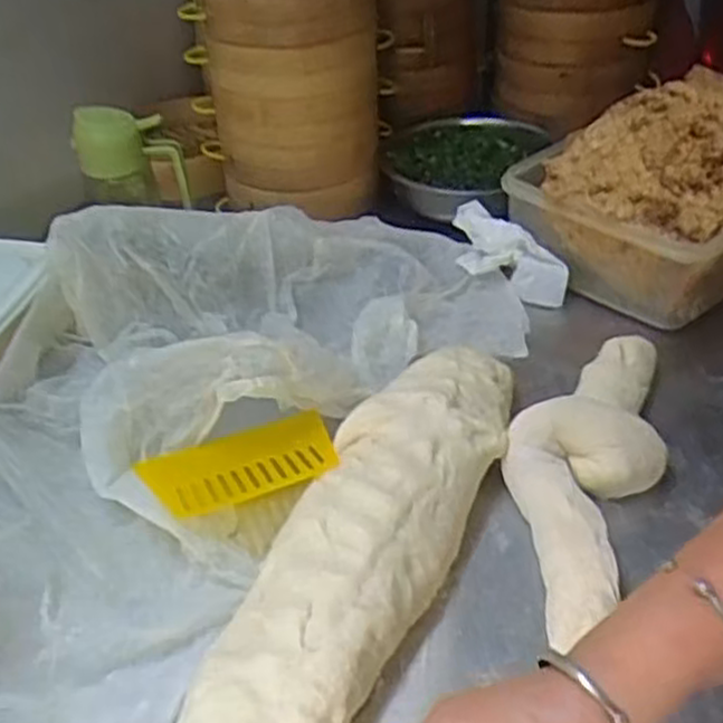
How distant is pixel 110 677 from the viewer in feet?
1.654

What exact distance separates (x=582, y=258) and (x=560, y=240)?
3.3 centimetres

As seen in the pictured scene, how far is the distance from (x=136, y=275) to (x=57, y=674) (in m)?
0.340

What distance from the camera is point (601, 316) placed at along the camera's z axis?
76.8cm

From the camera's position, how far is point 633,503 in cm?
60.3

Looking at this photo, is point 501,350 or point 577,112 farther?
point 577,112

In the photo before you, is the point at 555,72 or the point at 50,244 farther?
the point at 555,72

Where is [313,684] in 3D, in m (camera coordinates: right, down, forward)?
(-0.026, 0.174, 0.449)

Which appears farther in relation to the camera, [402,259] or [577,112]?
[577,112]

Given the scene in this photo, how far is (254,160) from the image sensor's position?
2.828 ft

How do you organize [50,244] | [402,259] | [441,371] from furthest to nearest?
[402,259]
[50,244]
[441,371]

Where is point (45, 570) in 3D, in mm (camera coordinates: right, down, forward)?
(-205, 136, 534)

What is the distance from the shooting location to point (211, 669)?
46.3 centimetres

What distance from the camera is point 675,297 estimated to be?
719 millimetres

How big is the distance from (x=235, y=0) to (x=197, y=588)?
20.91 inches

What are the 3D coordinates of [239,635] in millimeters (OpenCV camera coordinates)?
(-71, 159, 483)

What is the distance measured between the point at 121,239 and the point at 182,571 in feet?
0.966

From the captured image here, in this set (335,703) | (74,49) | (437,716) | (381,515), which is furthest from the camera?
(74,49)

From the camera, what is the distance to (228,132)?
84.6 cm

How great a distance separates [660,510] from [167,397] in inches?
14.60

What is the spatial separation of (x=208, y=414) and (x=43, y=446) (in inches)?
5.27

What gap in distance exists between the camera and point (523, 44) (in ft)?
3.058

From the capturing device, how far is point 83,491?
620 millimetres
